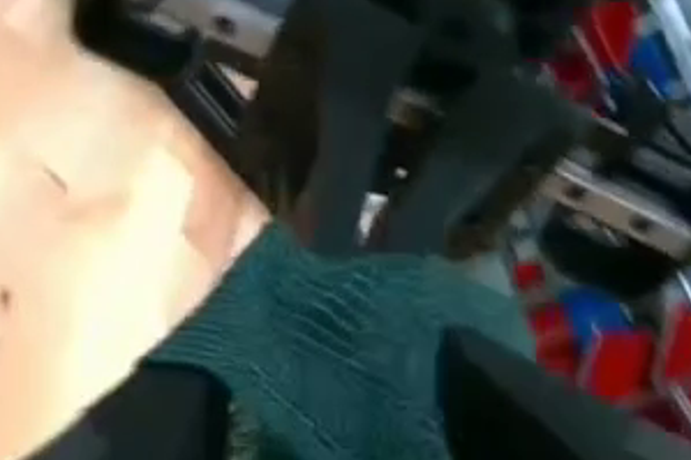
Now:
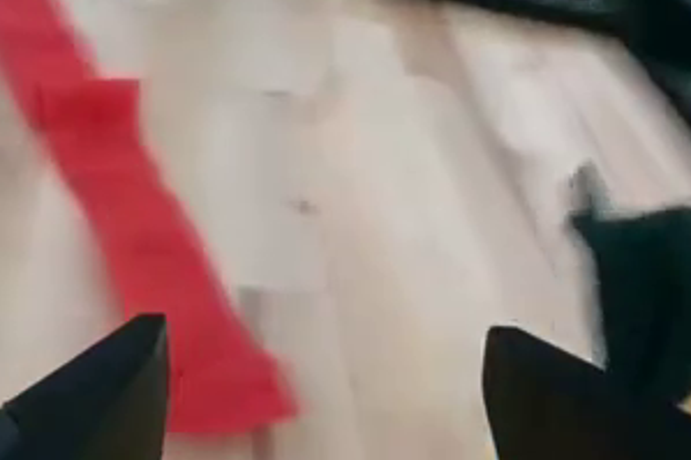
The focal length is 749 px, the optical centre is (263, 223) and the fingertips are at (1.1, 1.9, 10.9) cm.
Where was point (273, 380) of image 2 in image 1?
out of view
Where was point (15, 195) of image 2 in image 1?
out of view
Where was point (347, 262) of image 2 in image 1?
[6, 374]
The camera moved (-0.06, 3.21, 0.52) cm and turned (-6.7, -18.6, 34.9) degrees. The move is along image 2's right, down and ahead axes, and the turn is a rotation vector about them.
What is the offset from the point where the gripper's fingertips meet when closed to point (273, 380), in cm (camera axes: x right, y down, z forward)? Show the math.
In image 1: out of view, so can't triangulate
Depth by eye ≈ 28.7 cm
Right of the camera = (x − centre x) × depth ÷ focal length = (273 − 263) × 28.7 ÷ 749 = 0.4 cm
Down from the camera = (y − centre y) × depth ÷ focal length = (380 − 223) × 28.7 ÷ 749 = 6.0 cm
Offset = (right, down, depth) − fingertips = (0.4, 6.0, 28.7) − (1.1, 1.9, 10.9) = (-0.7, 4.1, 17.8) cm
Between the fingers? no
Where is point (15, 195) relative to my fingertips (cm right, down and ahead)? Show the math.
In image 1: out of view, so can't triangulate
Depth by eye ≈ 32.8 cm
Right of the camera = (x − centre x) × depth ÷ focal length = (15 − 263) × 32.8 ÷ 749 = -10.9 cm
Down from the camera = (y − centre y) × depth ÷ focal length = (195 − 223) × 32.8 ÷ 749 = -1.2 cm
Offset = (right, down, depth) − fingertips = (-10.9, -1.2, 32.8) − (1.1, 1.9, 10.9) = (-12.0, -3.1, 21.9) cm
Between the fingers? no
